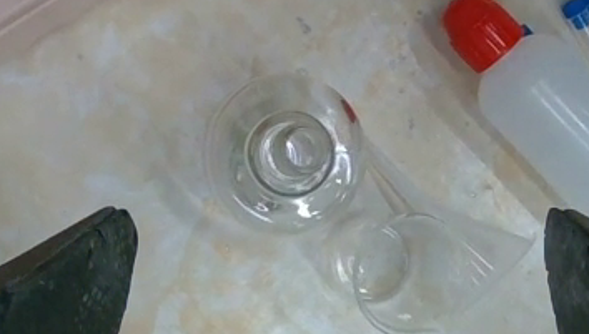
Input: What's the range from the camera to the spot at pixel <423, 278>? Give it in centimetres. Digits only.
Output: 40.0
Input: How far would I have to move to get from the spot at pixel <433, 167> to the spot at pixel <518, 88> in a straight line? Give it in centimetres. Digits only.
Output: 6.6
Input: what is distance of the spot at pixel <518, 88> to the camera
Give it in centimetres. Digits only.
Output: 36.8
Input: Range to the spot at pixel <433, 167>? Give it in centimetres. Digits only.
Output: 40.4
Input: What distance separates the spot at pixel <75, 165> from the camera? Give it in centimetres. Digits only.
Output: 37.1
